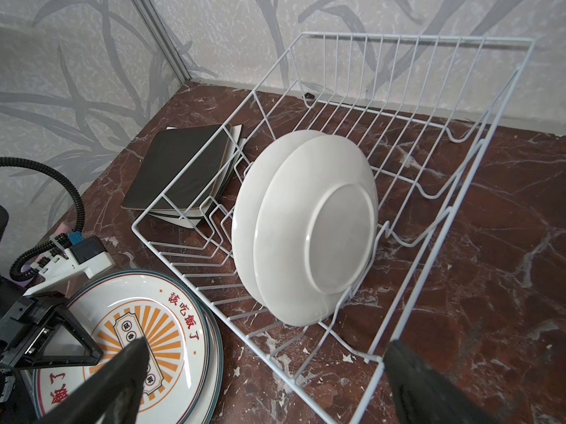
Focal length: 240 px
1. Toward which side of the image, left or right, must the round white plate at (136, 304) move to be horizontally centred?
Right
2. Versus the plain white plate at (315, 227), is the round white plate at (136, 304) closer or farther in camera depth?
Farther
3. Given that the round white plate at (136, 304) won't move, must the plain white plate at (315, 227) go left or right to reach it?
Left
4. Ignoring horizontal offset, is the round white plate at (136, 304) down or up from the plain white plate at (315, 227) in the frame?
Down
